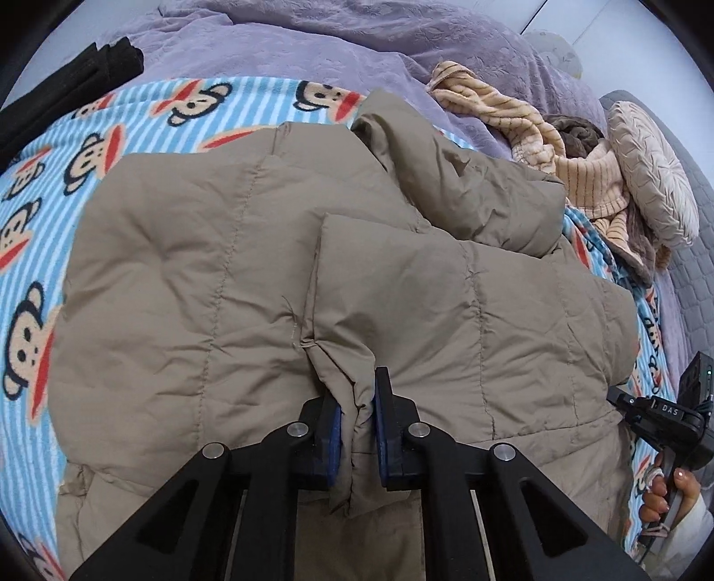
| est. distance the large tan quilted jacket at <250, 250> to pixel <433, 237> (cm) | 9.9 |
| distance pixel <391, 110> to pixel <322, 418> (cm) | 21.5 |
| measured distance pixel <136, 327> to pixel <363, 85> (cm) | 39.3 |
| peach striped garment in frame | Yes. |
